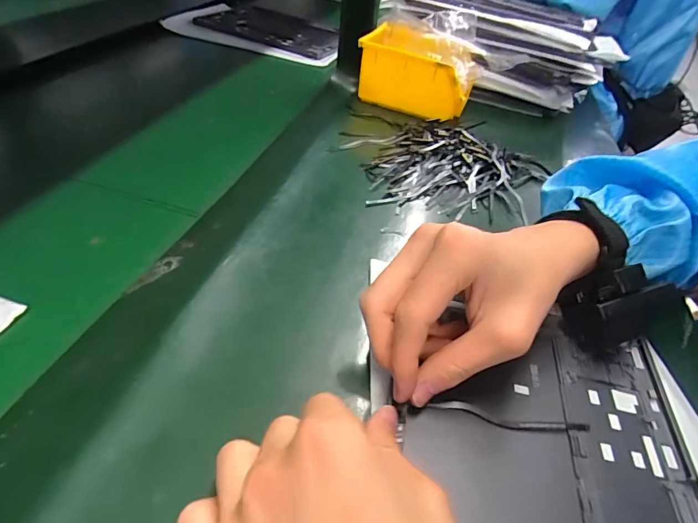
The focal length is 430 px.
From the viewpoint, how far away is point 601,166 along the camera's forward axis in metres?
0.340

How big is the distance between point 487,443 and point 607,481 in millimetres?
63

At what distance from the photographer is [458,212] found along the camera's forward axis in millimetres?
397

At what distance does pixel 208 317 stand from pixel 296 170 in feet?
0.594

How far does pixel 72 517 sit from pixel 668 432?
1.012ft

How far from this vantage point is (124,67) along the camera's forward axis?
0.601 m

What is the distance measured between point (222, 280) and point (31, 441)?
131mm

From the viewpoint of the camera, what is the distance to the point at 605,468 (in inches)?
9.05

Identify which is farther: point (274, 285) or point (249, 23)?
point (249, 23)

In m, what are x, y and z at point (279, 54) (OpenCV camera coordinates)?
(-0.108, -0.322, 0.664)

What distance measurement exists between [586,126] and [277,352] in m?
1.091

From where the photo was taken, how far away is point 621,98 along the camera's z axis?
1.024m

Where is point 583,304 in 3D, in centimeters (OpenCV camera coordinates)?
(16.0, 2.9, 29.3)

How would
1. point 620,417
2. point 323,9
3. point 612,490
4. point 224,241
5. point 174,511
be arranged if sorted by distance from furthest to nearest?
point 323,9 → point 224,241 → point 620,417 → point 612,490 → point 174,511

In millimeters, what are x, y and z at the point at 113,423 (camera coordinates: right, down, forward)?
(-114, 79, 208)

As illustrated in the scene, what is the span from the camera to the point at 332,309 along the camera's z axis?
29.1cm

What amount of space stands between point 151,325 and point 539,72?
1.779 feet

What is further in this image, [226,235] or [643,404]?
[226,235]

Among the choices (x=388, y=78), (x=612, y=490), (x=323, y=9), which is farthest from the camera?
(x=323, y=9)

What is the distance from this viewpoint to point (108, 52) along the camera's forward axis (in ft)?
1.966

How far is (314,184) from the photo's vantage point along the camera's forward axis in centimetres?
38.8

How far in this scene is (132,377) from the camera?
227 mm

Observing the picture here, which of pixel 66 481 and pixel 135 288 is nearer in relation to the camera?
pixel 66 481
